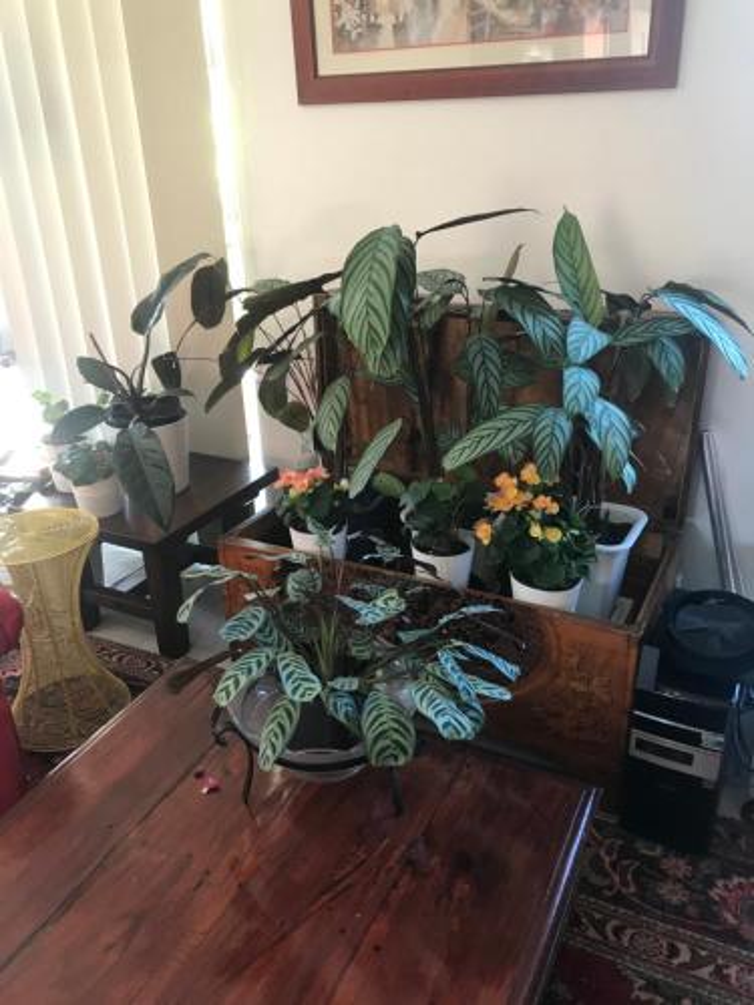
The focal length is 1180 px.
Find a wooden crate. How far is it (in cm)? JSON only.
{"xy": [555, 640], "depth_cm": 219.1}
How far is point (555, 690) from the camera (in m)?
2.228
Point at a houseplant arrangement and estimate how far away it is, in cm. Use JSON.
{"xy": [346, 670], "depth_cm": 189.5}
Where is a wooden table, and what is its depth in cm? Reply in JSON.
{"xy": [169, 545], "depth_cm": 262.5}
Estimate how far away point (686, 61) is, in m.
2.237
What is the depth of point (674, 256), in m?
2.375
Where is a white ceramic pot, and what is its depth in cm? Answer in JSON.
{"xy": [610, 563], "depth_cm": 228.1}
